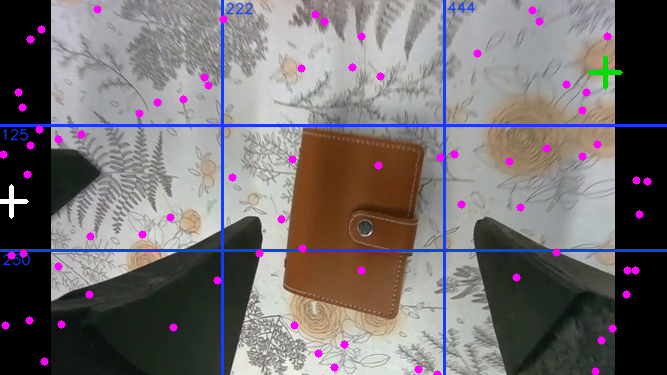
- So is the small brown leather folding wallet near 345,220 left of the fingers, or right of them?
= left
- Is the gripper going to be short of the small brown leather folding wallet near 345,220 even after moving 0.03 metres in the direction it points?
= yes
